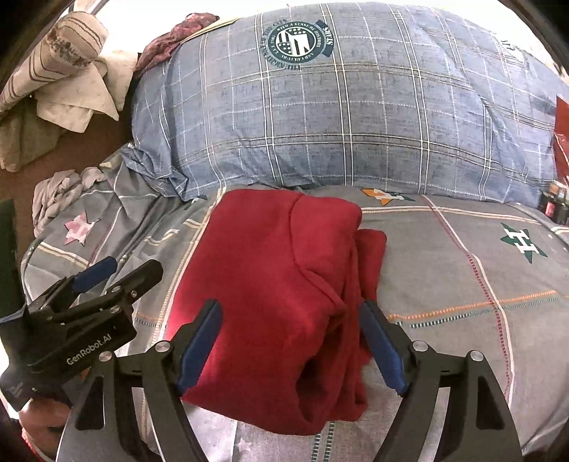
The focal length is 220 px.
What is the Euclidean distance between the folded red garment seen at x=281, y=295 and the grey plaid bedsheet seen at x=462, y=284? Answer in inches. 8.2 inches.
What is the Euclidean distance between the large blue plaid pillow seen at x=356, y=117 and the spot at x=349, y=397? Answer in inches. 16.8 inches.
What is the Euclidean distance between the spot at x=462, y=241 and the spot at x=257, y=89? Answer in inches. 18.5 inches.
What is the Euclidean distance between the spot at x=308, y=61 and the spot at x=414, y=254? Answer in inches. 16.0 inches.
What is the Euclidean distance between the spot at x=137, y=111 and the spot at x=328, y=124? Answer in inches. 21.6 inches.
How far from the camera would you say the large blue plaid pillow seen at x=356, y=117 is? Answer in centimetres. 35.5 centimetres.
